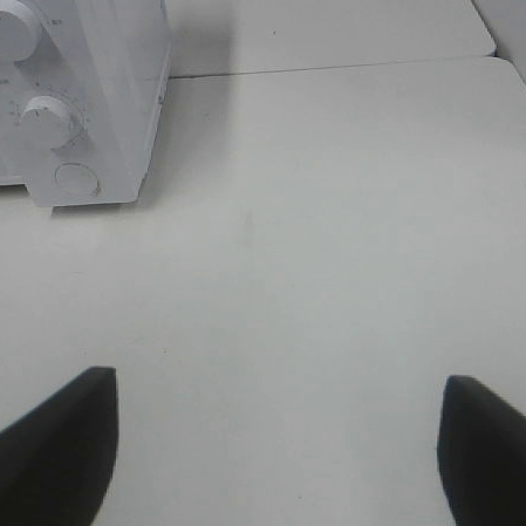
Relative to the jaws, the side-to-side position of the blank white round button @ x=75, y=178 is 17.3 cm to the left.
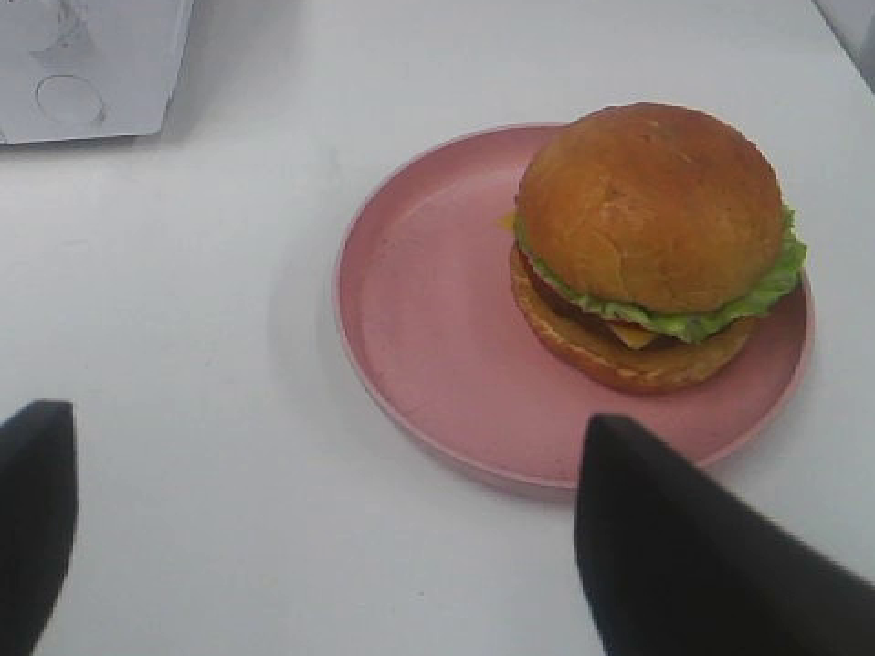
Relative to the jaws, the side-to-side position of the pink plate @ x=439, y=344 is 5.4 cm to the right.
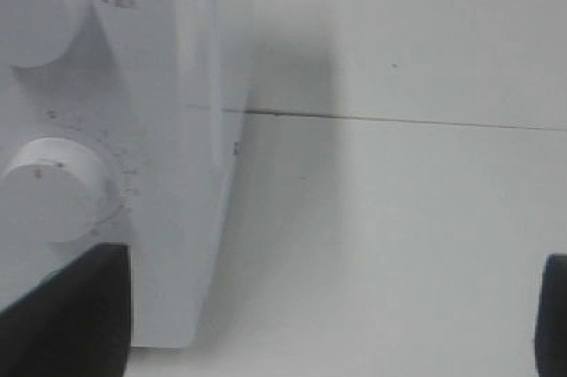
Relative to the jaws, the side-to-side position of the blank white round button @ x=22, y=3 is 9.8 cm to the left.
